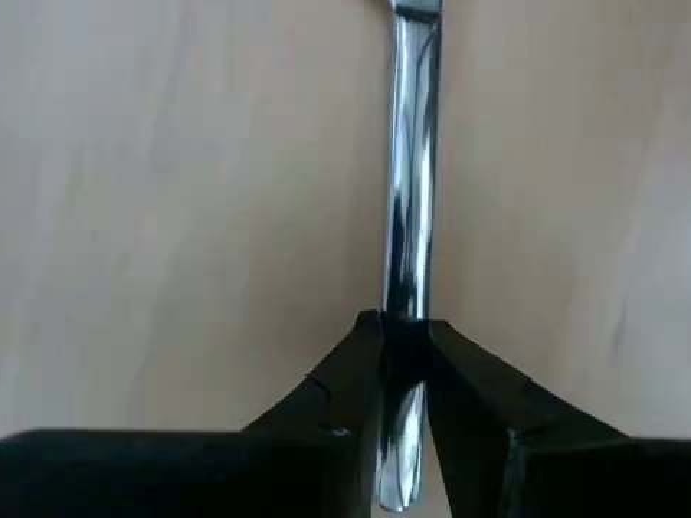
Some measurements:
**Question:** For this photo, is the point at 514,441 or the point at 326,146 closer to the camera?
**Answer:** the point at 514,441

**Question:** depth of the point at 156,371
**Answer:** 0.106 metres

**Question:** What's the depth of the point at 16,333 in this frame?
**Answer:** 0.103 metres

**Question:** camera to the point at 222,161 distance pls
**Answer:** 0.106 metres

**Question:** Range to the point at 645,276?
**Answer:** 0.116 metres

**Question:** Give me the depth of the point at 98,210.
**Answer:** 0.104 metres

